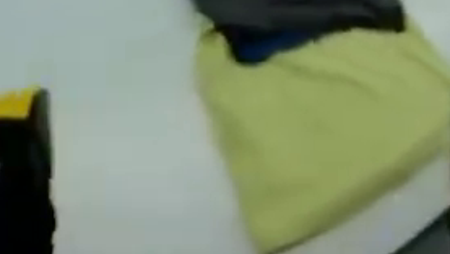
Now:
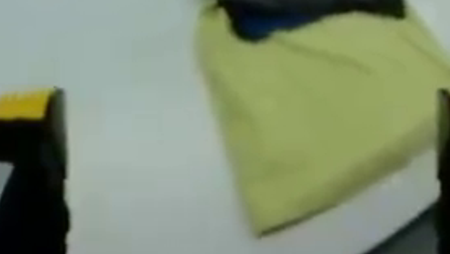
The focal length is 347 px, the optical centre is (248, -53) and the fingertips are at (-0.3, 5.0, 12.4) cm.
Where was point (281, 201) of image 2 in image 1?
[285, 221]
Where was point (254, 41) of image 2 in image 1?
[252, 64]
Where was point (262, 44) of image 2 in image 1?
[260, 67]
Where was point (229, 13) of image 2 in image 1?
[227, 38]
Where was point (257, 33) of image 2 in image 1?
[255, 56]
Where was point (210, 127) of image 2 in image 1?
[210, 152]
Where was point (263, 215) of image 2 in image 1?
[266, 235]
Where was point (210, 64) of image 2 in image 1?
[209, 91]
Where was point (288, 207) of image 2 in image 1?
[291, 227]
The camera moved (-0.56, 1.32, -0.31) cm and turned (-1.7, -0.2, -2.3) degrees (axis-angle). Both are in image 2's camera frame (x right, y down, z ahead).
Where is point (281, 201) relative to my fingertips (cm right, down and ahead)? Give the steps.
Match in image 1: (285, 221)
Lens distortion: too large to triangulate
Depth ≈ 22.4 cm
Right of the camera ≈ 2.7 cm
Down from the camera ≈ 20.4 cm
From the fingertips = (right, down, depth) - fingertips = (2.7, 20.4, 22.4) - (-0.3, 5.0, 12.4) = (3.0, 15.4, 10.0) cm
Would closing now pinch that exact spot? no
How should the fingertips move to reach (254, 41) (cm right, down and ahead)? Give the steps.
Match in image 1: (252, 64)
Lens distortion: too large to triangulate
Depth ≈ 36.5 cm
Right of the camera ≈ 0.6 cm
Down from the camera ≈ 10.1 cm
From the fingertips = (right, down, depth) - fingertips = (0.6, 10.1, 36.5) - (-0.3, 5.0, 12.4) = (0.9, 5.1, 24.1) cm
Would closing now pinch that exact spot? no
